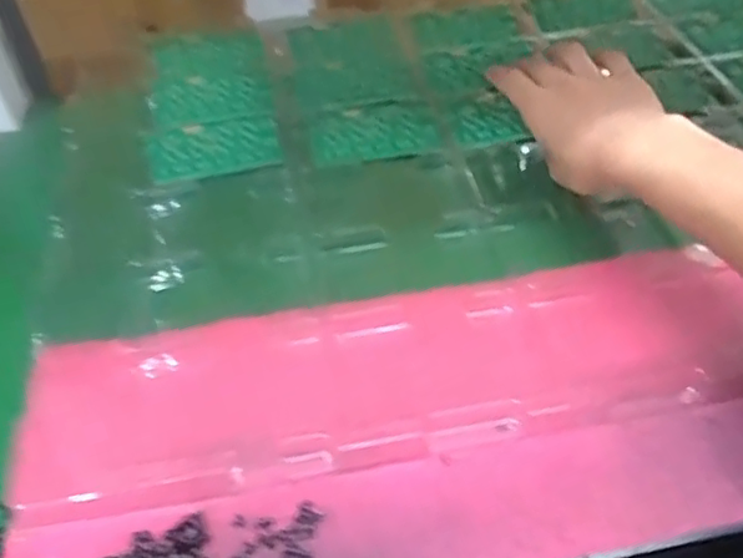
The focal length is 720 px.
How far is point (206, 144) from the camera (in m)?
0.530
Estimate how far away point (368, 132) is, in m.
0.541
